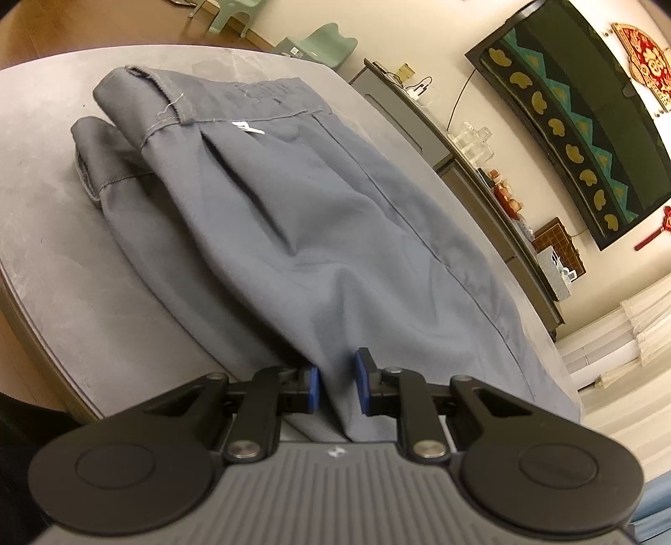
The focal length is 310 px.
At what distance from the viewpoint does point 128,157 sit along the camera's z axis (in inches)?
5.48

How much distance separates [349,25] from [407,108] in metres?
0.804

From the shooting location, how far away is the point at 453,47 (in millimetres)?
1340

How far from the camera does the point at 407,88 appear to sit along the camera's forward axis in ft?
4.796

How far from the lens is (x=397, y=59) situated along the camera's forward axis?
150.4 cm

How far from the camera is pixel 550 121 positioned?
1.264m

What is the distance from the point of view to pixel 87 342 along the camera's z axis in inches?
4.08

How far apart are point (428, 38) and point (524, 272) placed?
146.6cm

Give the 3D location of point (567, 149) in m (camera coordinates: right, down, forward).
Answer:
(1.284, -0.749, 1.293)

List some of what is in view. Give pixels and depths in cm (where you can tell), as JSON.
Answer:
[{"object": "waistband", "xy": [251, 105]}, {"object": "grey counter", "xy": [45, 234]}, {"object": "grey trousers", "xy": [293, 218]}, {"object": "low cabinet", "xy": [478, 201], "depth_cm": 142.9}]

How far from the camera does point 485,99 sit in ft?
4.728

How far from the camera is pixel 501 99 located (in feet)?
4.595

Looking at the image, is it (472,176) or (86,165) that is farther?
(472,176)

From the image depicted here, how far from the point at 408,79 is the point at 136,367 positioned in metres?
1.923

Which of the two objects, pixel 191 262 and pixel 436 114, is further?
pixel 436 114

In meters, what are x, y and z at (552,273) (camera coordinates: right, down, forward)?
(1.179, -0.049, 1.434)

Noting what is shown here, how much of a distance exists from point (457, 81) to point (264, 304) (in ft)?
6.285
